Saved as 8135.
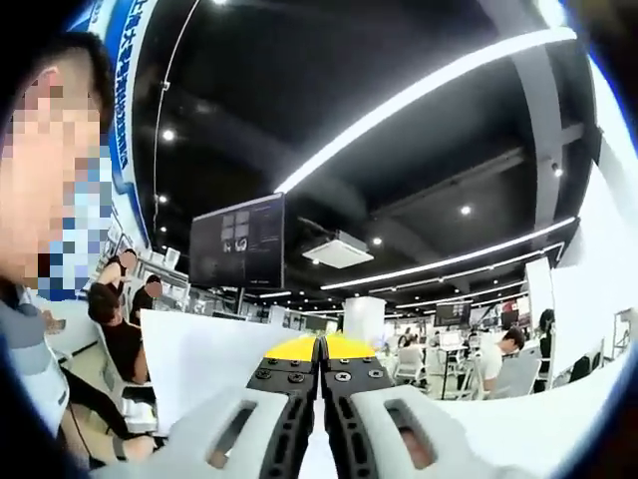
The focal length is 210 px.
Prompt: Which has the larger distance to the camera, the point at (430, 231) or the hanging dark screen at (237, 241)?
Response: The point at (430, 231).

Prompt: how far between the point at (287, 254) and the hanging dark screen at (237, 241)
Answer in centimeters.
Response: Around 372 centimeters.

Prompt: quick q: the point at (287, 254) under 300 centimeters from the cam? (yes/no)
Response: No.

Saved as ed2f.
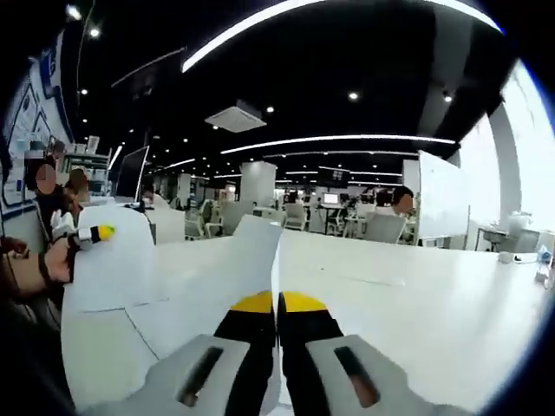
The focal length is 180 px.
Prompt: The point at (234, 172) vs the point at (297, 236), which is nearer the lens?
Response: The point at (297, 236).

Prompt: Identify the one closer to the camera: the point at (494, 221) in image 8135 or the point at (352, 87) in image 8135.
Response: The point at (352, 87) in image 8135.

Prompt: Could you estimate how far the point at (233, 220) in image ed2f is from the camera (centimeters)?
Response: Around 267 centimeters.

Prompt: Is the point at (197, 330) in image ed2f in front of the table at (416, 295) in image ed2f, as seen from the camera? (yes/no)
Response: Yes.

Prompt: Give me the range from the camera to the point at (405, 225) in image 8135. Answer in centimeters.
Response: Around 312 centimeters.

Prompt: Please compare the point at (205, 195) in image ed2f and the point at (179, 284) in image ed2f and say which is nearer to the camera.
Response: The point at (179, 284) in image ed2f.

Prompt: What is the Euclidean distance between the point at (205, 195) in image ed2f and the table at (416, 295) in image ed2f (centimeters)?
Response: Around 534 centimeters.

